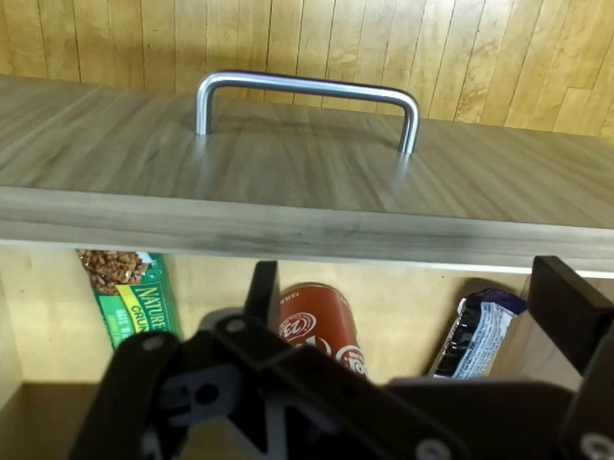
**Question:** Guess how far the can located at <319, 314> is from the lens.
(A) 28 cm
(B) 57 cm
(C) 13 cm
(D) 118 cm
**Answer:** (A)

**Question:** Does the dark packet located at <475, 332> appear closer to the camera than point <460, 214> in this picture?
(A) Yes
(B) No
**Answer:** (B)

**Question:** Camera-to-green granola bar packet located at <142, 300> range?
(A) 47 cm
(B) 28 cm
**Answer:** (B)

